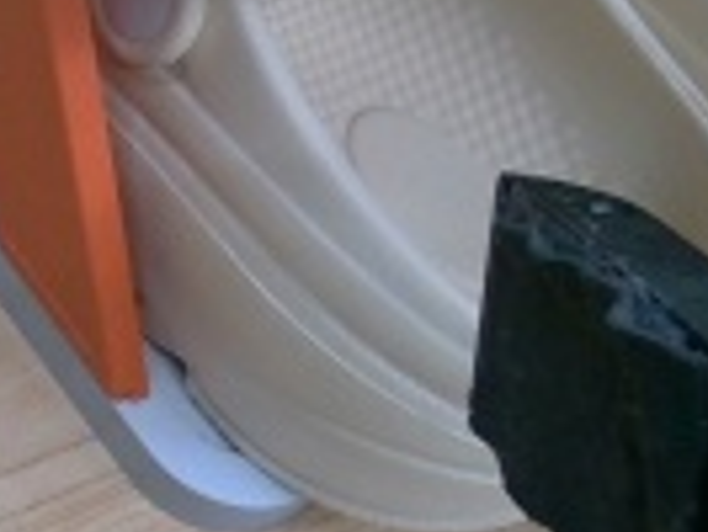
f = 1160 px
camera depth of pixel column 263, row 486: 19.5 centimetres
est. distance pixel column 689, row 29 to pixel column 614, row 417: 14.6 centimetres
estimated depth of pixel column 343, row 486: 18.4 centimetres
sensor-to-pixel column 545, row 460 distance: 10.0 centimetres
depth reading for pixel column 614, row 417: 9.0 centimetres
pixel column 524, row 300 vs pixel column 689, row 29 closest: Pixel column 524, row 300
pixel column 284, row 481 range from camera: 19.2 centimetres
